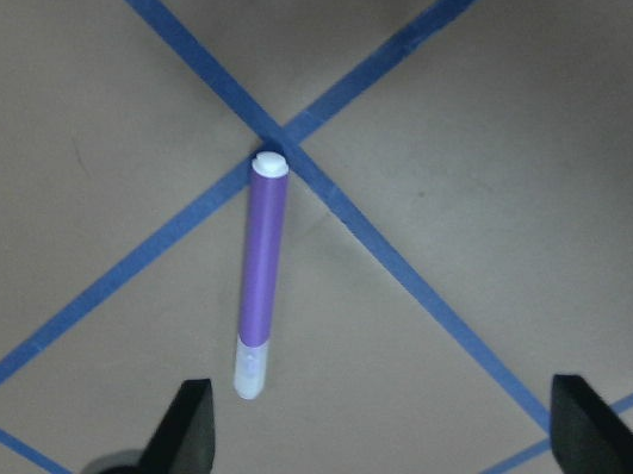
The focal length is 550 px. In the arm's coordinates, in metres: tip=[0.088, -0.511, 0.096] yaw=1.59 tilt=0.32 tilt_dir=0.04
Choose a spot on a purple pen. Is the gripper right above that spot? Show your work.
Purple pen: pixel (270, 170)
Where the gripper would land: (361, 222)
Error right in the image ≈ -0.037 m
Error up in the image ≈ 0.033 m
Image right, in the arm's axes = (cos(yaw), sin(yaw)) = (cos(1.59), sin(1.59)) = (-0.019, 1.000)
Image up, in the arm's axes = (-sin(yaw), cos(yaw)) = (-1.000, -0.019)
Move = error right × image right + error up × image up = -0.037 × (-0.019, 1.000) + 0.033 × (-1.000, -0.019) = (-0.032, -0.038) m
Target = tip + move = (0.088, -0.511) + (-0.032, -0.038) = (0.056, -0.549) m
Length of the move = √((-0.032)² + (-0.038)²) = 0.050 m
Lined up (within 0.02 m)? 0.050 ≥ 0.02, so no
